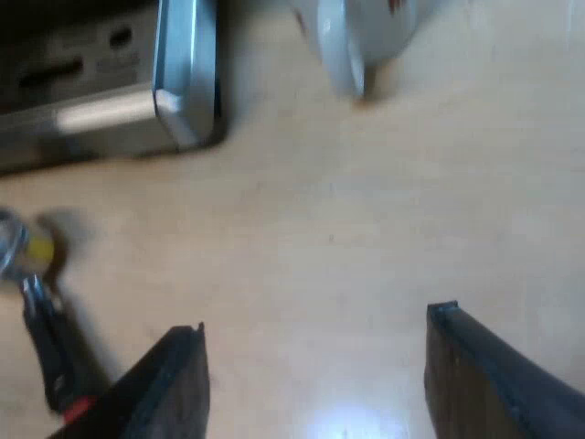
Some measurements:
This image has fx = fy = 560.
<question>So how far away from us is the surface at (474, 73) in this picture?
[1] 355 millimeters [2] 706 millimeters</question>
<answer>1</answer>
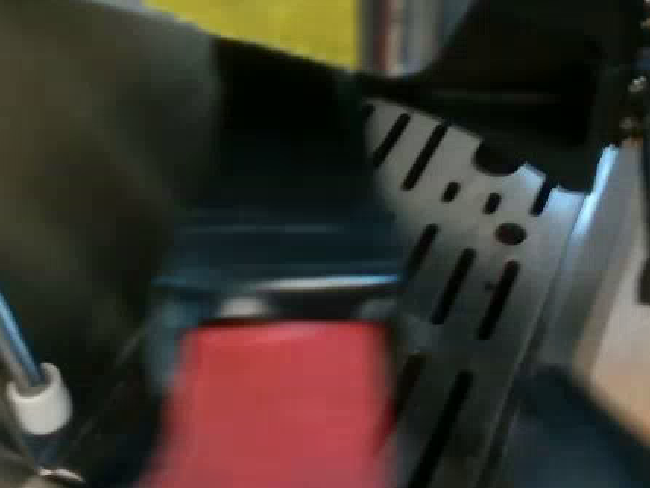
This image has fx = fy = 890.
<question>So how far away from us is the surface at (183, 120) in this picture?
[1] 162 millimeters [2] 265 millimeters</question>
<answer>2</answer>
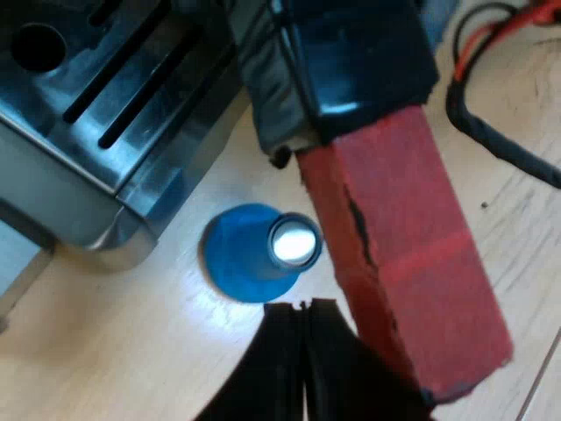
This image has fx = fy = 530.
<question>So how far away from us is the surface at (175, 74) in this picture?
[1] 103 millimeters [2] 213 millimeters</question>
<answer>2</answer>
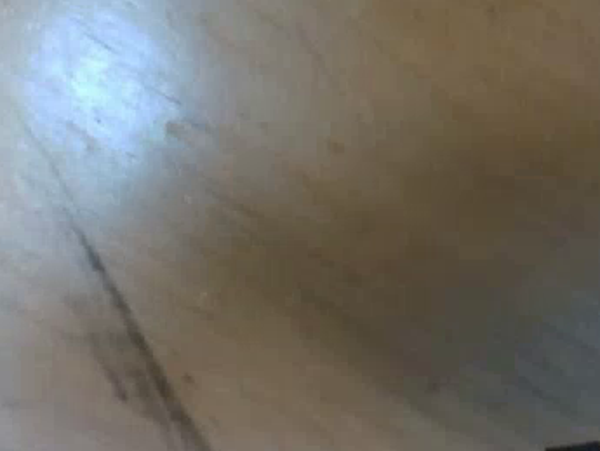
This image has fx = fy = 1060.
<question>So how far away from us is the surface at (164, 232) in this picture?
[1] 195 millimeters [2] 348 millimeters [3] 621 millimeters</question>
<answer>1</answer>
